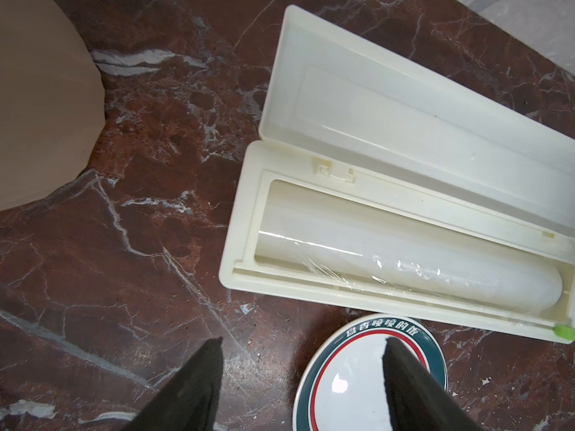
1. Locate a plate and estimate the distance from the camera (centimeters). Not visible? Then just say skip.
<346, 395>, 26 cm
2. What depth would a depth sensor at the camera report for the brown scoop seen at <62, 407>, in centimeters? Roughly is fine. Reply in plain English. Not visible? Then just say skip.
skip
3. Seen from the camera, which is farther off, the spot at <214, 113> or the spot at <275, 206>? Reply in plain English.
Given the spot at <214, 113> and the spot at <275, 206>, the farther one from the lens is the spot at <214, 113>.
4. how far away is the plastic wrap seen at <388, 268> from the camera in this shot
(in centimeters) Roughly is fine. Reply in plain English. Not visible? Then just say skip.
The distance between the lens and the plastic wrap seen at <388, 268> is 18 cm.
